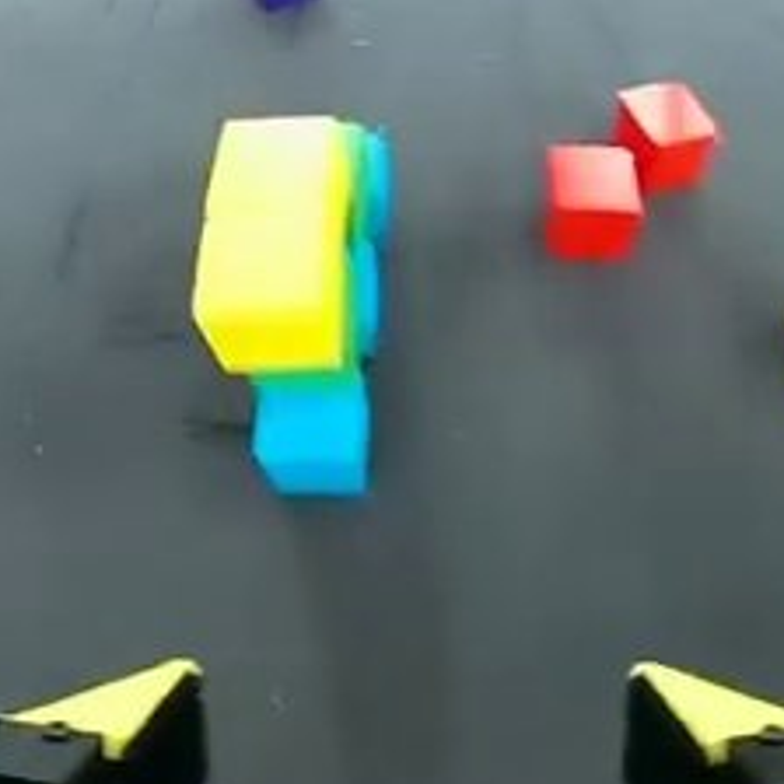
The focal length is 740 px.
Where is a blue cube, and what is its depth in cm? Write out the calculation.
Location: (313, 418)
Opposite edges: (253, 434), (369, 434)
Size in the image = 369 - 253 = 116 px
Real size ≈ 3.4 cm
Distance from the camera = focal length * real size / size in the image = 740 * 3.4 / 116 = 21.7 cm
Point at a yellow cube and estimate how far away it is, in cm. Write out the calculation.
Location: (274, 264)
Opposite edges: (271, 211), (271, 369)
Size in the image = 369 - 211 = 158 px
Real size ≈ 3.8 cm
Distance from the camera = focal length * real size / size in the image = 740 * 3.8 / 158 = 17.8 cm
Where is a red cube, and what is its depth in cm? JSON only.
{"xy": [593, 176], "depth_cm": 24.6}
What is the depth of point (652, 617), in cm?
21.7
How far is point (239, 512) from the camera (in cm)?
23.4
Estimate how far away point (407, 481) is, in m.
0.237
